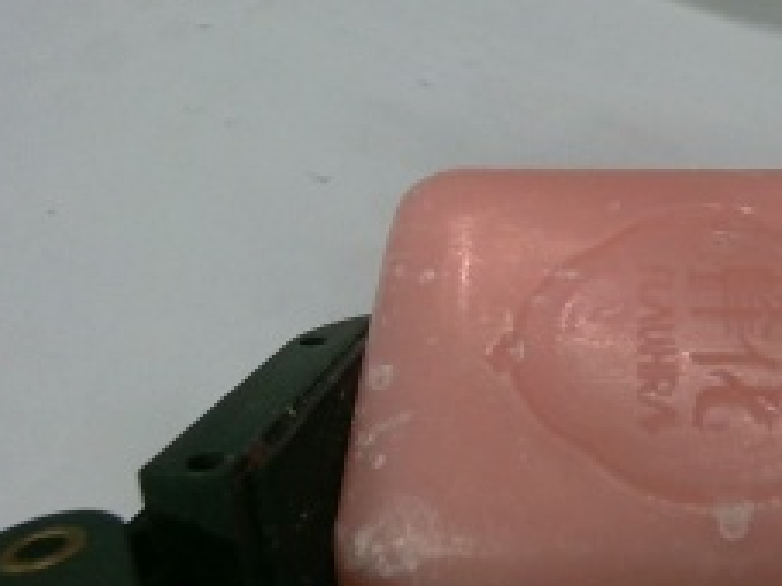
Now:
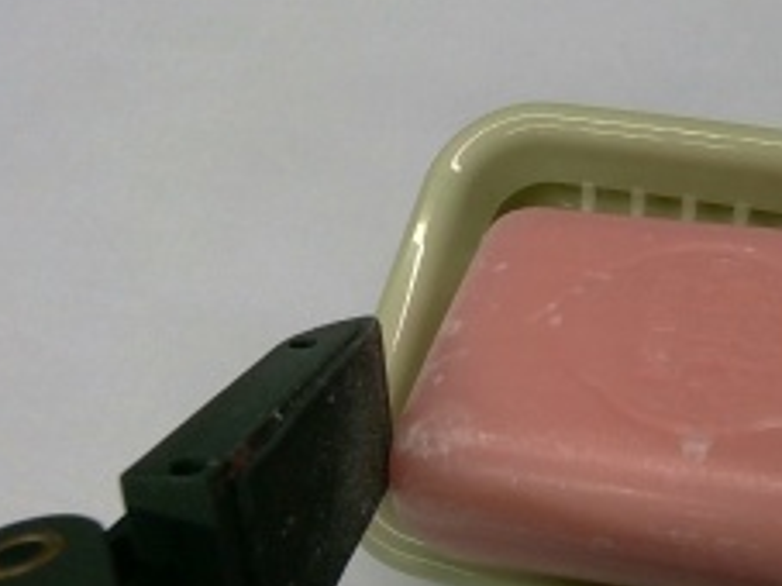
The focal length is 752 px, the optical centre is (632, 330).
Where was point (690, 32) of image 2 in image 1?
out of view
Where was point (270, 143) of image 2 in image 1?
out of view
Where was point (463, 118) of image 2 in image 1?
out of view
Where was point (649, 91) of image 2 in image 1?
out of view
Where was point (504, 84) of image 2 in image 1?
out of view
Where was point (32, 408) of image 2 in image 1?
out of view
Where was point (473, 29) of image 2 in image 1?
out of view
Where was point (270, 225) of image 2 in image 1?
out of view
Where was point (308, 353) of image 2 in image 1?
on the gripper
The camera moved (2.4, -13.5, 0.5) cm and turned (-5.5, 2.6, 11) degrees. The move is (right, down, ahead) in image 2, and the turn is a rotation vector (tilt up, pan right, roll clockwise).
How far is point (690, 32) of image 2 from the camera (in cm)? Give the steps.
Match in image 1: out of view, so can't triangulate
Estimated depth ≈ 18.0 cm
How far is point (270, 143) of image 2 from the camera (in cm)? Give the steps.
Match in image 1: out of view, so can't triangulate
Estimated depth ≈ 18.1 cm
